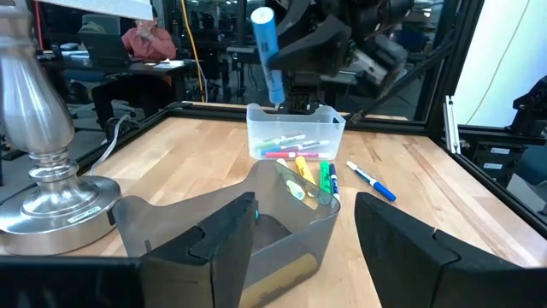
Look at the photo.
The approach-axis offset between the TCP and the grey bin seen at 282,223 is 0.222 meters.
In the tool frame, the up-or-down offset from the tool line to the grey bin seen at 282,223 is 0.156 meters down.
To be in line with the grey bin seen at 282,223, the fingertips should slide 0.002 meters left.
